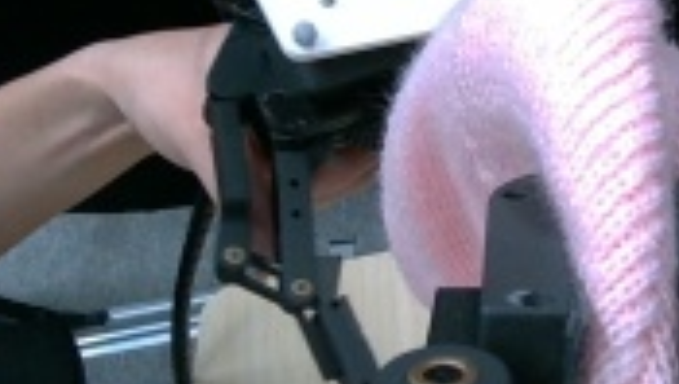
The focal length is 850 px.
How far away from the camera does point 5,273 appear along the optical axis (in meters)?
1.69

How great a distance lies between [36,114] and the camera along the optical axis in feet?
1.33

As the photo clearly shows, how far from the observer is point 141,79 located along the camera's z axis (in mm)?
365

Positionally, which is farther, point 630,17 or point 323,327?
point 323,327

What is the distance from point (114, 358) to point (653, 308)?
4.907 feet

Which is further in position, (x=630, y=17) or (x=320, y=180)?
(x=320, y=180)

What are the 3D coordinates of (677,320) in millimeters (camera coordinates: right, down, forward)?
(33, 13, 79)

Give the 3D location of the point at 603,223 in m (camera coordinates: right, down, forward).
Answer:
(0.026, 0.003, 0.081)

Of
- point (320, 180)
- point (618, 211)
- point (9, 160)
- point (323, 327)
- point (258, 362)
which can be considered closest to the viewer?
point (618, 211)

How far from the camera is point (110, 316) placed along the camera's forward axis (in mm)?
1546

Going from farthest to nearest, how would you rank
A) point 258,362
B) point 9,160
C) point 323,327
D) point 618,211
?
point 258,362 → point 9,160 → point 323,327 → point 618,211

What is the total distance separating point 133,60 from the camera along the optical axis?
36.9 centimetres

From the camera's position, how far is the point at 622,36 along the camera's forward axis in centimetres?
8.4

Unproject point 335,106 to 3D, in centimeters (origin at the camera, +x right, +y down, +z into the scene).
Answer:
(0.0, -2.7, 27.0)

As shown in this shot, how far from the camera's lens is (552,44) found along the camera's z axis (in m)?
0.09

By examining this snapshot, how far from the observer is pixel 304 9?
0.24 meters

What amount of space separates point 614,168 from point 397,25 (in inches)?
6.64

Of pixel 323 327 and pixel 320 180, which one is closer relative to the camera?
pixel 323 327

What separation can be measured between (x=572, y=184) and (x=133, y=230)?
1654mm

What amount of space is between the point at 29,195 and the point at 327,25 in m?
0.24

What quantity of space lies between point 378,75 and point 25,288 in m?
1.51

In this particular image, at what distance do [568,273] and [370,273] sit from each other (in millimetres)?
510

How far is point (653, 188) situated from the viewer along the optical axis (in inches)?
3.19
